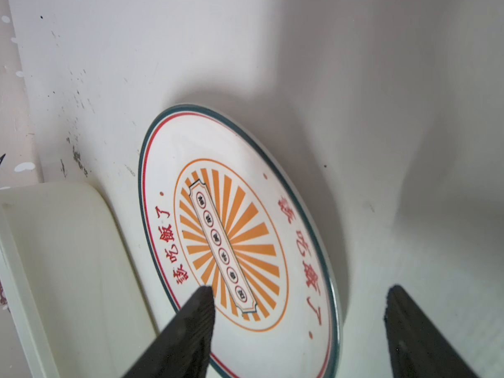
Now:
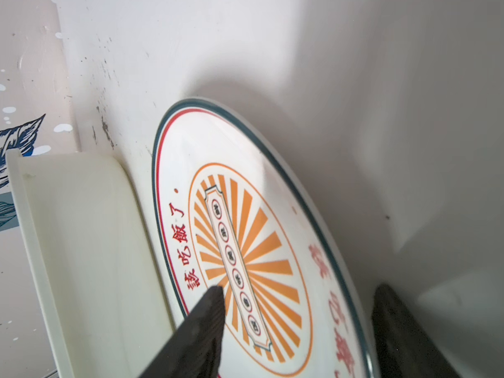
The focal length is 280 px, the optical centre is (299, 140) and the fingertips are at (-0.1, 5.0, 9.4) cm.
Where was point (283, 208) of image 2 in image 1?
[257, 179]
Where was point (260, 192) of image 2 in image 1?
[237, 172]
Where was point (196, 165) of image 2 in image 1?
[180, 166]
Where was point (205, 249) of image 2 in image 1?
[192, 241]
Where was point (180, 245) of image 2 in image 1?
[167, 244]
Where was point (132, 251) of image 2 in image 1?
[113, 268]
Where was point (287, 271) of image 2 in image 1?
[264, 231]
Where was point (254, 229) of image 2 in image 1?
[235, 206]
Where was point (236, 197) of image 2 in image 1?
[218, 184]
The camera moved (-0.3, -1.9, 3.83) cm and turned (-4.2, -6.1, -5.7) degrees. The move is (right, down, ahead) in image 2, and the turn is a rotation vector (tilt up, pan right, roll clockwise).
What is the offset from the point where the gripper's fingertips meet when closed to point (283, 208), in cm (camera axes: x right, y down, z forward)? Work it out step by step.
Same point in image 1: (257, 179)
Lens distortion: small
Corrected for the turn = (257, 179) rotated by (4.2, 6.1, 5.7) degrees = (285, 155)
Parallax in y = 155 − 208 = -53 px
Pixels from centre = 155 − 140 = 15 px
Depth = (focal length × move down − pixels from centre × move ahead) / parallax = (280 × (-1.9) − 15 × 3.83) / (-53) = (-532 − 57.45) / (-53) = -589.45 / (-53) = 11.1 cm
Right of the camera ≈ -0.6 cm
Down from the camera ≈ 2.5 cm
Offset = (right, down, depth) − fingertips = (-0.6, 2.5, 11.1) − (-0.1, 5.0, 9.4) = (-0.5, -2.5, 1.7) cm
Would the fingertips close on that exact spot? no
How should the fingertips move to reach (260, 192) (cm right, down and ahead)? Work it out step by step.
Same point in image 1: (237, 172)
Lens distortion: small
Corrected for the turn = (237, 172) rotated by (4.2, 6.1, 5.7) degrees = (266, 146)
Parallax in y = 146 − 192 = -46 px
Pixels from centre = 146 − 140 = 6 px
Depth = (focal length × move down − pixels from centre × move ahead) / parallax = (280 × (-1.9) − 6 × 3.83) / (-46) = (-532 − 22.98) / (-46) = -554.98 / (-46) = 12.1 cm
Right of the camera = (x − centre x) × depth / focal length = (260 − 299) × 12.1 / 280 = -1.7 cm
Down from the camera = (y − centre y) × depth / focal length = (192 − 140) × 12.1 / 280 = 2.2 cm
Offset = (right, down, depth) − fingertips = (-1.7, 2.2, 12.1) − (-0.1, 5.0, 9.4) = (-1.6, -2.8, 2.7) cm
Would the fingertips close on that exact spot? no
